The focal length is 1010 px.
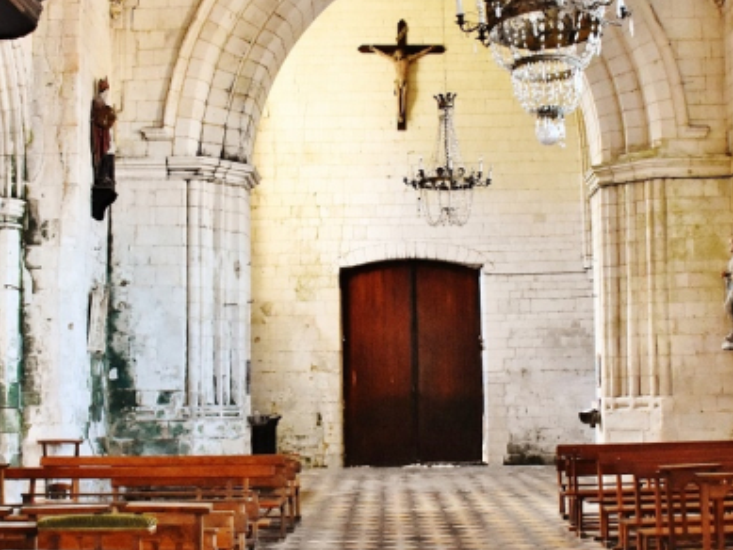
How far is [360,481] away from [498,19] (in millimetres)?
8248

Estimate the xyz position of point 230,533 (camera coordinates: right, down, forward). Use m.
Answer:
(-0.62, 1.19, 4.57)

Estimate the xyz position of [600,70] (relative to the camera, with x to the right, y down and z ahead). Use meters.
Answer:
(3.11, -2.71, 13.68)

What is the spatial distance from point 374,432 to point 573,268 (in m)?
4.53

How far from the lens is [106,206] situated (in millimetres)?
12126

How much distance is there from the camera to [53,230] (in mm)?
10691

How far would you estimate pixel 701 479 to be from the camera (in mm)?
5148

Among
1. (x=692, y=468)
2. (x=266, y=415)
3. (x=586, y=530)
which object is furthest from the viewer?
(x=266, y=415)

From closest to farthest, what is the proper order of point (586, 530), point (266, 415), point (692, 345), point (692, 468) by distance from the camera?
1. point (692, 468)
2. point (586, 530)
3. point (692, 345)
4. point (266, 415)

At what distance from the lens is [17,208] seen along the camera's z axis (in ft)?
34.1

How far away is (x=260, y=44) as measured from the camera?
1385cm

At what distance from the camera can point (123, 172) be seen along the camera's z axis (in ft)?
42.9

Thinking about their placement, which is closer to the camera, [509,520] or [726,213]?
[509,520]

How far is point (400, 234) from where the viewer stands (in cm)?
1790

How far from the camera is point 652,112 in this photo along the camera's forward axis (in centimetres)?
1337

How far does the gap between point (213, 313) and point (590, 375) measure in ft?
23.9

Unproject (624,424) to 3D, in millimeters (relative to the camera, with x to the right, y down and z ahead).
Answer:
(3317, 1928, 12913)

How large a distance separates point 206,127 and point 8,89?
3.51m

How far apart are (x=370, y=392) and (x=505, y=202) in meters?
4.14

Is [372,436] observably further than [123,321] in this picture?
Yes

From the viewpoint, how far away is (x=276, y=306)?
1771 cm

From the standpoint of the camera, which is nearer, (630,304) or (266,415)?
(630,304)

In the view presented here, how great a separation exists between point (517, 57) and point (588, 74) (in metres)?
5.20
